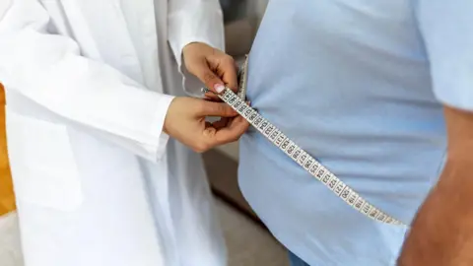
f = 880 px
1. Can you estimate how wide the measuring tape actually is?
A grasp on the measuring tape requires a jaw opening of about 0.02 m.
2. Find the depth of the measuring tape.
The measuring tape has a depth from the camera of 1.30 m.
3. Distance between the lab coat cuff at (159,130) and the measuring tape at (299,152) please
A string stretched from the lab coat cuff at (159,130) to the measuring tape at (299,152) would measure 0.25 m.
